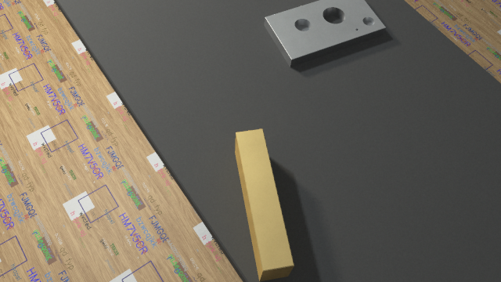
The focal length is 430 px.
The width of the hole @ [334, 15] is 3.7 centimeters.
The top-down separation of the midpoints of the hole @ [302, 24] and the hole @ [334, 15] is 5.8 centimeters.
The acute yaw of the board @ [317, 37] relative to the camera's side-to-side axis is 25 degrees.
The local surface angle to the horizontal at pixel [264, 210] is 0 degrees.
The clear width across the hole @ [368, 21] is 1.9 centimeters.
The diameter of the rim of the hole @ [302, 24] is 2.7 centimeters.
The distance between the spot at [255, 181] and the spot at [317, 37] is 28.8 centimeters.
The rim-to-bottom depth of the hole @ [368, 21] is 0.9 centimeters.
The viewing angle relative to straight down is 29 degrees.
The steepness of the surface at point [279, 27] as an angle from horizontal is 0 degrees.
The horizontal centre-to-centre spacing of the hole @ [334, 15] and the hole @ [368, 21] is 5.8 centimeters.
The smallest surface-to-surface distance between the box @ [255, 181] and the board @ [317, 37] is 15.5 centimeters.
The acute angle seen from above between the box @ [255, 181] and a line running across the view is 79 degrees.
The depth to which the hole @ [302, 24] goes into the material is 1.4 centimeters.
